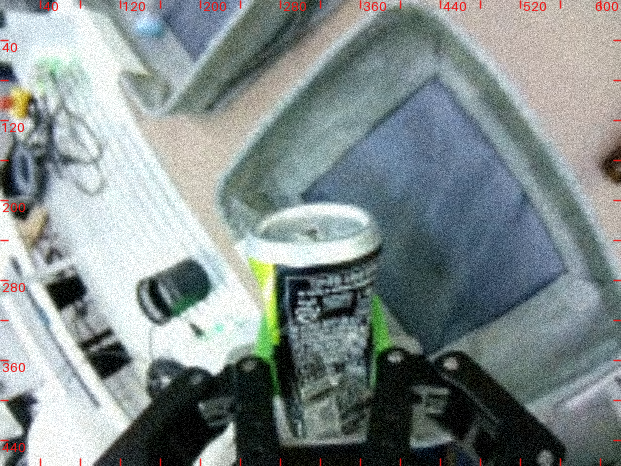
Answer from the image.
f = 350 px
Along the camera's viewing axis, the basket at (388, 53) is 0.224 meters out.
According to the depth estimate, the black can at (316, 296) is 0.111 meters from the camera.
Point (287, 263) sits 0.107 meters from the camera.
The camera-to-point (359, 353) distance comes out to 0.120 meters.
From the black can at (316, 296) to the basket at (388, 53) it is 0.194 meters.
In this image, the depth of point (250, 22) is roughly 0.227 meters.
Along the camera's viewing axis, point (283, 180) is 0.311 meters out.
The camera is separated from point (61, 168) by 0.656 meters.
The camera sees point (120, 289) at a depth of 0.659 meters.
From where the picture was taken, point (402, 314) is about 0.317 meters away.
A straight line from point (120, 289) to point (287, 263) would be 0.689 meters long.
